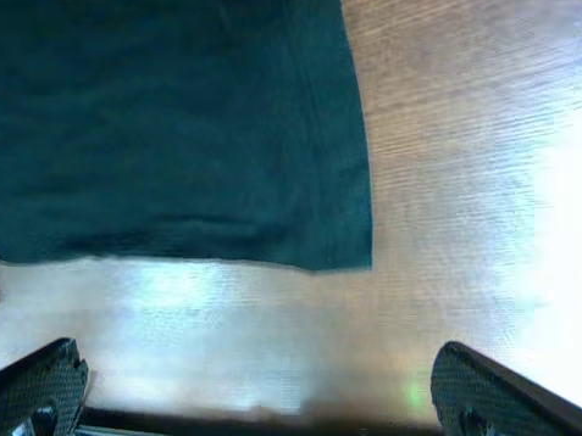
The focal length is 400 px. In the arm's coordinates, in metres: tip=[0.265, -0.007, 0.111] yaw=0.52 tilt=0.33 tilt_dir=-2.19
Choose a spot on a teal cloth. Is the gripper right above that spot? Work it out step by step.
Teal cloth: pixel (107, 126)
Where the gripper would land: (333, 161)
Error right in the image ≈ -0.125 m
Error up in the image ≈ 0.006 m
Image right, in the arm's axes = (cos(yaw), sin(yaw)) = (cos(0.52), sin(0.52)) = (0.868, 0.497)
Image up, in the arm's axes = (-sin(yaw), cos(yaw)) = (-0.497, 0.868)
Move = error right × image right + error up × image up = -0.125 × (0.868, 0.497) + 0.006 × (-0.497, 0.868) = (-0.111, -0.057) m
Target = tip + move = (0.265, -0.007) + (-0.111, -0.057) = (0.154, -0.064) m
Distance to move = √((-0.111)² + (-0.057)²) = 0.125 m
Lined up (within 0.02 m)? 0.125 ≥ 0.02, so no
